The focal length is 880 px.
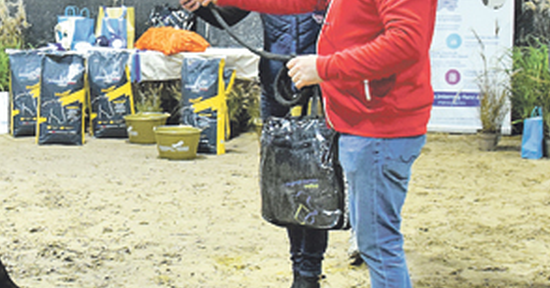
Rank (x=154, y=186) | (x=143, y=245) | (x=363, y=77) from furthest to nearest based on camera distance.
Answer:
(x=154, y=186) > (x=143, y=245) > (x=363, y=77)

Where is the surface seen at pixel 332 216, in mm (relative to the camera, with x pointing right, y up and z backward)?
(195, -252, -3187)

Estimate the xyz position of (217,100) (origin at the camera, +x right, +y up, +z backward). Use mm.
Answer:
(-495, 380, -7650)

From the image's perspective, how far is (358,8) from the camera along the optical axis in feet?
8.64

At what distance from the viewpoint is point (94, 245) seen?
4.47 meters

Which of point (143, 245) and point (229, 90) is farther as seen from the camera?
point (229, 90)

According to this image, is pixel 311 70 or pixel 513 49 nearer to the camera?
pixel 311 70

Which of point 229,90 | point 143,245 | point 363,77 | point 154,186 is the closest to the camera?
point 363,77

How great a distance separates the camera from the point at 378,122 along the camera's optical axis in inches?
103

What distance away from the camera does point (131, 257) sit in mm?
4288

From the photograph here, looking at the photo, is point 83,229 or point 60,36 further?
point 60,36

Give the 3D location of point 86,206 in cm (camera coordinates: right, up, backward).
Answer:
(-115, -39, -537)

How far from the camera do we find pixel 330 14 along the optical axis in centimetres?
272

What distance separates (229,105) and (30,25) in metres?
2.55

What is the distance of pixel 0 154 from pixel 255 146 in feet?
7.33

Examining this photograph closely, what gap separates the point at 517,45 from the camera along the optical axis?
345 inches

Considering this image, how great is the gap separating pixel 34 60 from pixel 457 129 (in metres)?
3.92

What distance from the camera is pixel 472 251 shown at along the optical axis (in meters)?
4.62

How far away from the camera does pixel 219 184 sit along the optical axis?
6.18m

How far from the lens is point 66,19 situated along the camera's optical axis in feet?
27.7

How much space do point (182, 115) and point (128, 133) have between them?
2.34 feet

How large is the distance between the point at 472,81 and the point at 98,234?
4.60 meters

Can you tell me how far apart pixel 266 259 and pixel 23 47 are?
5.67 meters
